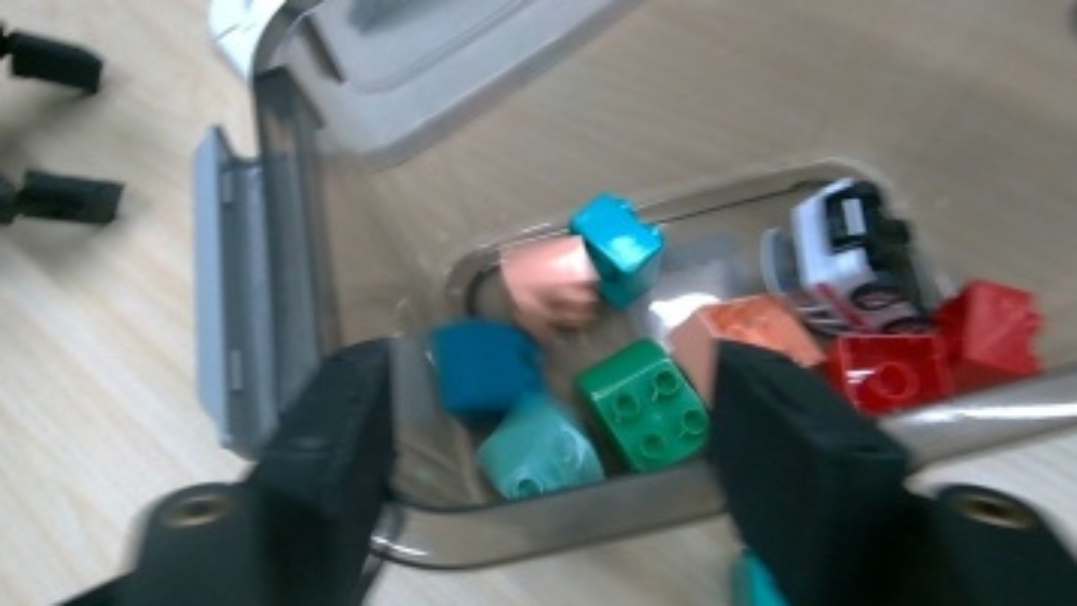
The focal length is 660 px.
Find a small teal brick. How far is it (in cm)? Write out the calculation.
Pixel: (622, 242)
Opposite edges: (586, 205), (648, 287)
Span in the image = √((648 − 586)² + (287 − 205)²) = 103 px
Physical span ≈ 4.0 cm
Depth = focal length × physical span / span in the image = 660 × 4.0 / 103 = 25.6 cm
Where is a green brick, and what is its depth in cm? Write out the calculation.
Pixel: (641, 399)
Opposite edges: (607, 435), (686, 380)
Span in the image = √((686 − 607)² + (435 − 380)²) = 96 px
Physical span ≈ 3.3 cm
Depth = focal length × physical span / span in the image = 660 × 3.3 / 96 = 22.7 cm
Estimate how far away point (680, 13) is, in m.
0.228
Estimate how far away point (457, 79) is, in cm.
22.1
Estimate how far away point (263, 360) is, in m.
0.149
